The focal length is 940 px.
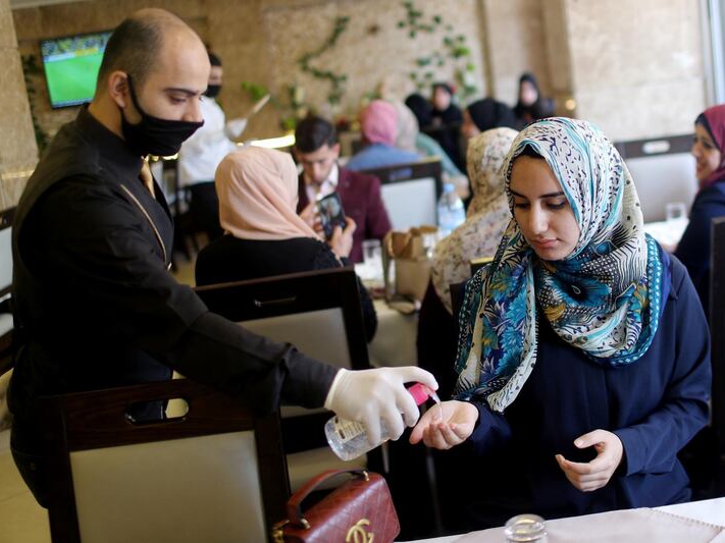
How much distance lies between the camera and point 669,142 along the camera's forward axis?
4.42 meters

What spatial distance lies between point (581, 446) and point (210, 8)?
9840 millimetres

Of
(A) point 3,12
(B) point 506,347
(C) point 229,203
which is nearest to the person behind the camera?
(B) point 506,347

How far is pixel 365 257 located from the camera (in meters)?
3.80

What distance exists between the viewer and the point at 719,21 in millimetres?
7411

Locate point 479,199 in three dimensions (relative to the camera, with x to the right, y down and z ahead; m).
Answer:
(0.35, -0.21, 2.79)

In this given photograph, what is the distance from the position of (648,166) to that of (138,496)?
3449 mm

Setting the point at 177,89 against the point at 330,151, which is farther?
the point at 330,151

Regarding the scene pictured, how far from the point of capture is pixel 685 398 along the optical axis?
6.03 feet

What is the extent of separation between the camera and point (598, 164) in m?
1.76

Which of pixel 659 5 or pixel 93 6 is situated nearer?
pixel 659 5

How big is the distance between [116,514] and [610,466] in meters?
0.86

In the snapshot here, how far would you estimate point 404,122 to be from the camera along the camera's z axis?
6133mm

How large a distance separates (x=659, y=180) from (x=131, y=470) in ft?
11.4

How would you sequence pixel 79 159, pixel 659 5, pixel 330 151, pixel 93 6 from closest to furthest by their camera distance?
pixel 79 159
pixel 330 151
pixel 659 5
pixel 93 6

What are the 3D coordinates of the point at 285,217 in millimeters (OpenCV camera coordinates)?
(-240, -167, 2902)

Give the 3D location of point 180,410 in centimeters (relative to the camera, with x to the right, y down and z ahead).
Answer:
(-45, 34, 232)

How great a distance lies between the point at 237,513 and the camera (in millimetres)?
1586

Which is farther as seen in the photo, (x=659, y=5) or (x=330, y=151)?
(x=659, y=5)

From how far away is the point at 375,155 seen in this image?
17.2 feet

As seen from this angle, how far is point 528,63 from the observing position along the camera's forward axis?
10370mm

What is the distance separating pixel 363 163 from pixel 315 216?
1.65 m

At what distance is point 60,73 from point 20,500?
8.68m
